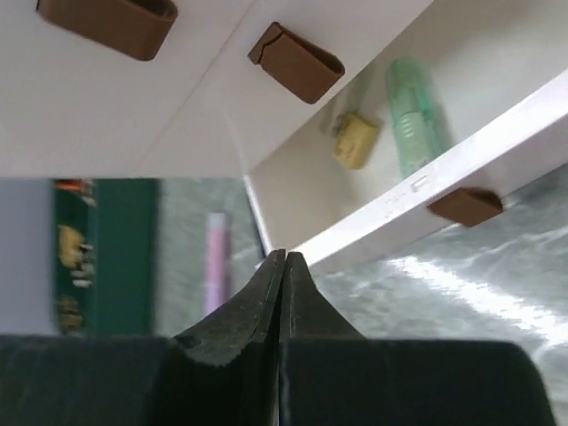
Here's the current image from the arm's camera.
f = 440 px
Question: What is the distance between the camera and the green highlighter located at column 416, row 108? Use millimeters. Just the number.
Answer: 262

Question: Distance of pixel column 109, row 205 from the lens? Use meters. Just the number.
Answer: 0.554

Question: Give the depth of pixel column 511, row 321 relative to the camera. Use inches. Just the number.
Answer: 9.3

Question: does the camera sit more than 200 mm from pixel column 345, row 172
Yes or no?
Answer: yes

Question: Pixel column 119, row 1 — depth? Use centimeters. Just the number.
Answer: 13.0

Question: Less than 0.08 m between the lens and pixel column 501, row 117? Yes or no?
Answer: no

